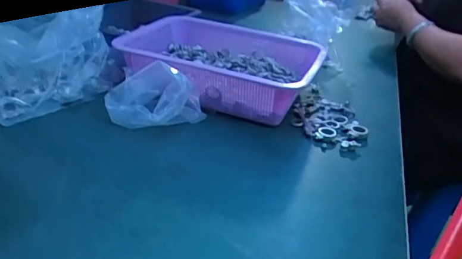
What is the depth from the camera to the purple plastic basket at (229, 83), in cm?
66.9
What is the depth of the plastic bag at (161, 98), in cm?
59.3
